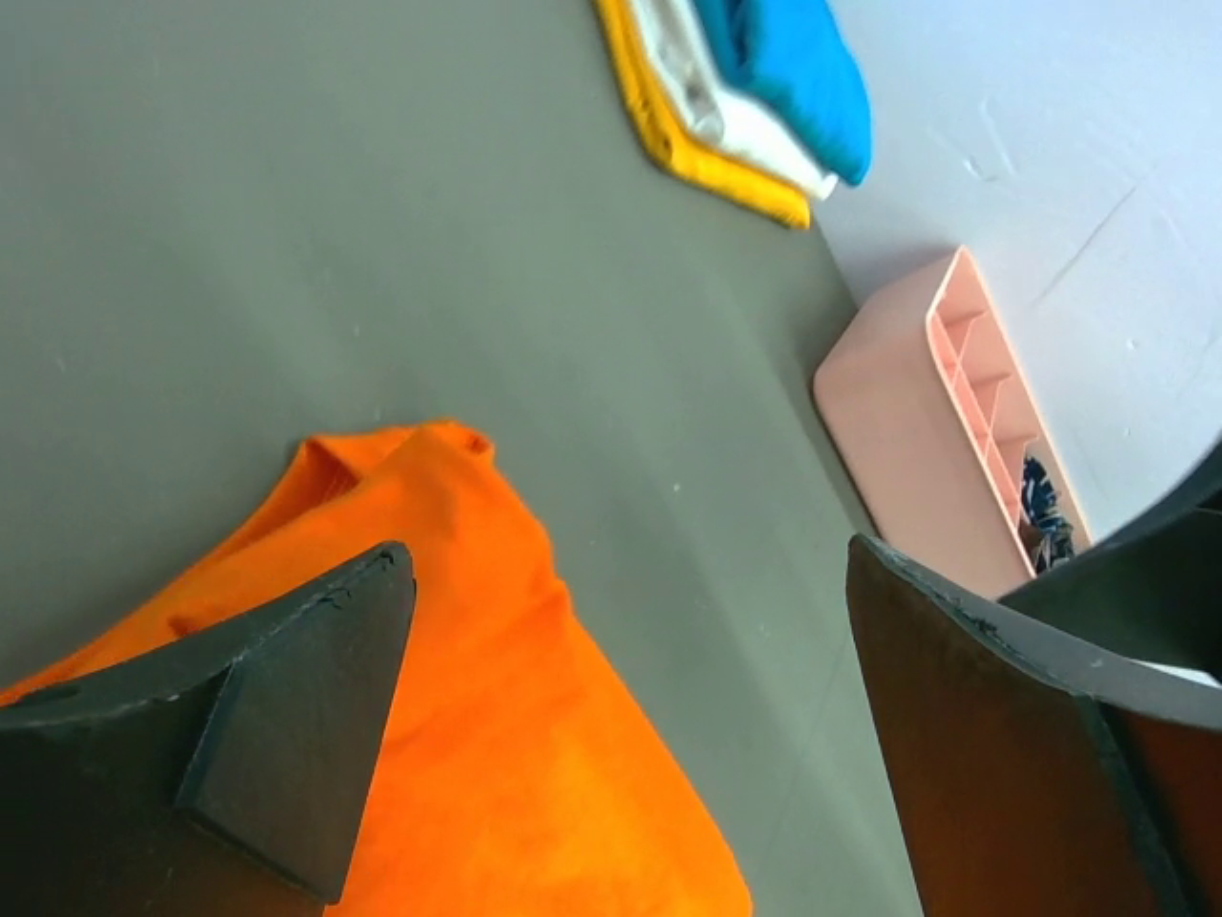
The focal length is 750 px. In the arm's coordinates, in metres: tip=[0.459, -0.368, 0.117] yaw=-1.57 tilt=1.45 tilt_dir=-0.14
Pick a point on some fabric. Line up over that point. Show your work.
Fabric: pixel (527, 793)
Going straight down, the gripper lands at: (450, 616)
Gap right in the picture ~ 0.032 m
Gap up in the picture ~ -0.038 m
Picture right, in the arm's axes = (cos(yaw), sin(yaw)) = (cos(-1.57), sin(-1.57)) = (0.001, -1.000)
Picture up, in the arm's axes = (-sin(yaw), cos(yaw)) = (1.000, 0.001)
Move = gap right * picture right + gap up * picture up = 0.032 * (0.001, -1.000) + (-0.038) * (1.000, 0.001) = (-0.038, -0.032) m
Goal = tip + move = (0.459, -0.368) + (-0.038, -0.032) = (0.421, -0.400) m
Distance to move = sqrt((-0.038)**2 + (-0.032)**2) = 0.050 m
Lined up before the move (within 0.02 m)? 0.050 >= 0.02, so no
